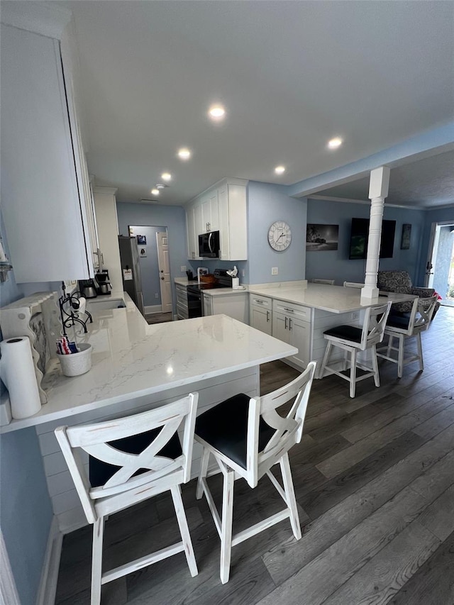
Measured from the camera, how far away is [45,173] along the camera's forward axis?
105 centimetres

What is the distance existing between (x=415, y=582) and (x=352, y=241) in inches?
209

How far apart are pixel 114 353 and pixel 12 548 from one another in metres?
0.82

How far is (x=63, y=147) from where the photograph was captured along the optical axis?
106cm

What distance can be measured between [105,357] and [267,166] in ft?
9.39

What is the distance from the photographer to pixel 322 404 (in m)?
2.39

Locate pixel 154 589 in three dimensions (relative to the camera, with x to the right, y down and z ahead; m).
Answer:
(-0.33, 1.30, 1.10)

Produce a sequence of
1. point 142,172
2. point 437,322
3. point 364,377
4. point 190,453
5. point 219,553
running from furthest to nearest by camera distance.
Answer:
point 437,322
point 142,172
point 364,377
point 219,553
point 190,453

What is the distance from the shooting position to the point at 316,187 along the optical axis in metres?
3.50

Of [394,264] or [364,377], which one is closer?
[364,377]

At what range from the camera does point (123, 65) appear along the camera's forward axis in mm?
1386

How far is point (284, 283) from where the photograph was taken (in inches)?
162

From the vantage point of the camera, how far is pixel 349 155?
276cm

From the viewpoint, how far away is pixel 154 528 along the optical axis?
53.4 inches

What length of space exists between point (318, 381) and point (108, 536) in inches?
90.6

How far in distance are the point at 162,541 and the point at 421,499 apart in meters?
1.53

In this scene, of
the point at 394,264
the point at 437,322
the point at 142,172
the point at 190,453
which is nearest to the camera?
the point at 190,453

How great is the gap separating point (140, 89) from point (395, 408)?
3.30 m

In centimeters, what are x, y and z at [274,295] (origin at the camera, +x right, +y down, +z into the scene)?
(65, -10, 333)

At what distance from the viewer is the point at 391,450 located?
183 cm

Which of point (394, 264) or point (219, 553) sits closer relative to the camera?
point (219, 553)

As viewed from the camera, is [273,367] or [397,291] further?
[397,291]

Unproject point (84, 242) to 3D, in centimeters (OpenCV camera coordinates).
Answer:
(-68, -29, 116)
